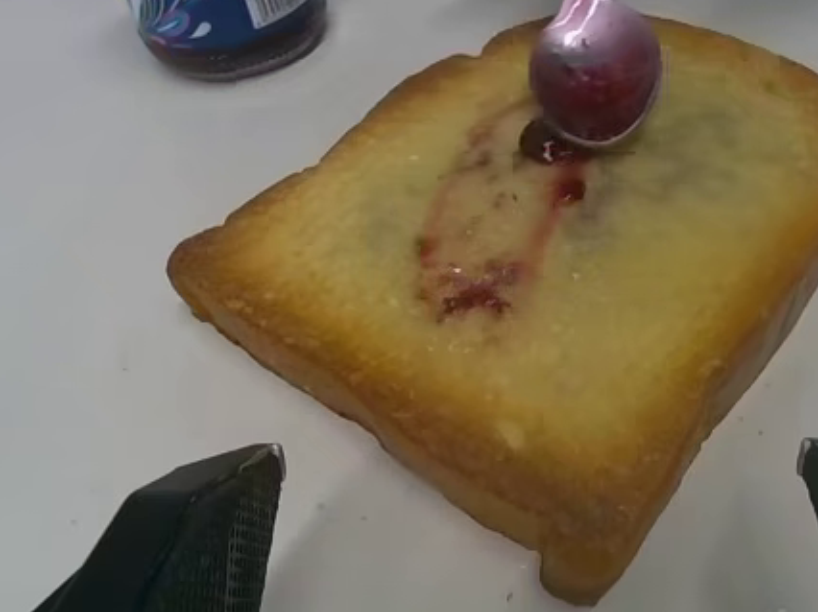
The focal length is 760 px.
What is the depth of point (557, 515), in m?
0.115
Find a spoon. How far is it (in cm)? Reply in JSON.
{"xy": [594, 66], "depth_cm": 14.9}
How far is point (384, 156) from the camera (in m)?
0.166
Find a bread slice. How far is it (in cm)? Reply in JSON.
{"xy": [540, 330], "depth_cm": 13.4}
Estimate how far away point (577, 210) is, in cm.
15.1
